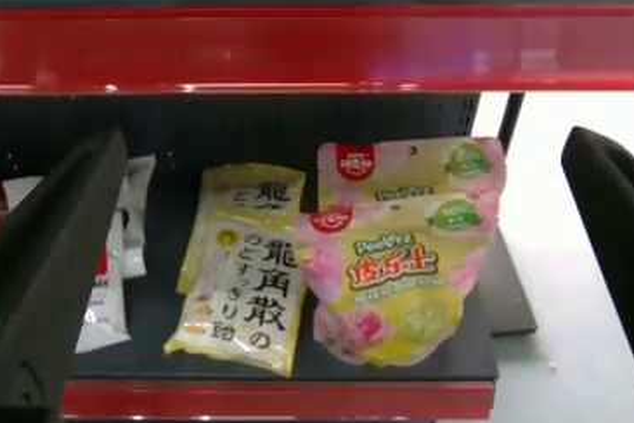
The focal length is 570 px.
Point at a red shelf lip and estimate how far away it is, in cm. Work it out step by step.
Position in the image: (456, 47)
Edges: (217, 7), (218, 92)
Size in the image = √((218 - 217)² + (92 - 7)²) = 85 px
Physical size ≈ 3.9 cm
Distance = focal length · physical size / size in the image = 570 · 3.9 / 85 = 26.2 cm
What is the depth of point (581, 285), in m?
1.273
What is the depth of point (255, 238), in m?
0.672
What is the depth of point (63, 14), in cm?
26.4
